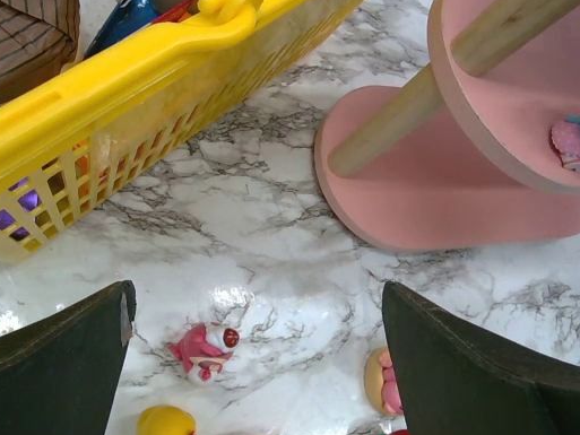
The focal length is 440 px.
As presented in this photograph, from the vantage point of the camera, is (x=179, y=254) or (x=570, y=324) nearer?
(x=179, y=254)

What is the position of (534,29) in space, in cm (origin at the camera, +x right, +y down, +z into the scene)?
(13.0, -10.0, 24.2)

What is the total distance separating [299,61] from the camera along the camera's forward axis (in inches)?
19.00

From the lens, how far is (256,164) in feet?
1.396

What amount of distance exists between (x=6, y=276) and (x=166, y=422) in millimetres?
161

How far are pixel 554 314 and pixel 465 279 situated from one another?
0.442 feet

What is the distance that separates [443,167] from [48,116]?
1.398ft

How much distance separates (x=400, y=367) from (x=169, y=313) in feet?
0.865

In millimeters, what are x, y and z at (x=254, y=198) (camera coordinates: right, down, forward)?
(-33, -18, 414)

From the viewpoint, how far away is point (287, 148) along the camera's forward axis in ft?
1.458

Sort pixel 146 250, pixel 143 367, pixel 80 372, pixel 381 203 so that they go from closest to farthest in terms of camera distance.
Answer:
1. pixel 80 372
2. pixel 143 367
3. pixel 146 250
4. pixel 381 203

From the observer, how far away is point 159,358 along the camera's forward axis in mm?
341

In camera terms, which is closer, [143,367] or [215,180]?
[143,367]

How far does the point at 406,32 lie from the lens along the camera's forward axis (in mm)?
564

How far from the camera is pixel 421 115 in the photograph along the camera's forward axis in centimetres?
32.2

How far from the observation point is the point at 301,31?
13.07 inches

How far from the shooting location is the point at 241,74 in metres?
0.313

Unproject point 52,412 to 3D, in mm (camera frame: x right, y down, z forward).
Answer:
(-52, 43, 93)

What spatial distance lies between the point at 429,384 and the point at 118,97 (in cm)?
12.4

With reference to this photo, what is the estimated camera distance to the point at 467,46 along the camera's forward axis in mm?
268

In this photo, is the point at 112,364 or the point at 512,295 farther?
the point at 512,295

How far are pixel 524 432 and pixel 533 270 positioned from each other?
1.740 feet

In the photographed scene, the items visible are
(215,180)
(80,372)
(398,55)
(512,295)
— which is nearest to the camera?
(80,372)
